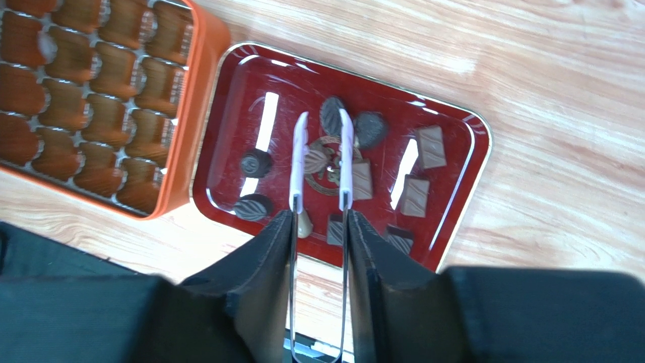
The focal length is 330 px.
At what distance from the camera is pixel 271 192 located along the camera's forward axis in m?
0.312

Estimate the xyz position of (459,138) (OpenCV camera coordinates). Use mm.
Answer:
(121, -35, 278)

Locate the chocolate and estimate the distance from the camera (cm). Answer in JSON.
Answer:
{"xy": [414, 195], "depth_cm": 27.9}

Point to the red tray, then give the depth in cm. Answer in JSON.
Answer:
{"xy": [454, 196], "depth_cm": 28.5}

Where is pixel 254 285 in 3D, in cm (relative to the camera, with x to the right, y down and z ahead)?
(-1.3, 2.1, 6.6)

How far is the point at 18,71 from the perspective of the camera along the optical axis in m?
0.287

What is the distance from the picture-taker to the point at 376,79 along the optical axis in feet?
0.876

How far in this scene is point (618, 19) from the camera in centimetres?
25.0

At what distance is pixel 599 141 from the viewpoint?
26.7 centimetres

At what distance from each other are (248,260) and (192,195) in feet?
0.785

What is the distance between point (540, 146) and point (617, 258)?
4.77 inches

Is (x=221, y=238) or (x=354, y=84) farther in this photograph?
(x=221, y=238)

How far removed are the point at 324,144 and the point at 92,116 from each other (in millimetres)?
205

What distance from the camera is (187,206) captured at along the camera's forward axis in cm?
32.9

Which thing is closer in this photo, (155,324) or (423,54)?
(155,324)

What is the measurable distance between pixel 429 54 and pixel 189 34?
0.201m

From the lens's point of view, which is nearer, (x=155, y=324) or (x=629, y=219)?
(x=155, y=324)

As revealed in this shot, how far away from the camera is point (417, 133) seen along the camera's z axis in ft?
0.891

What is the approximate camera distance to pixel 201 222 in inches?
13.01
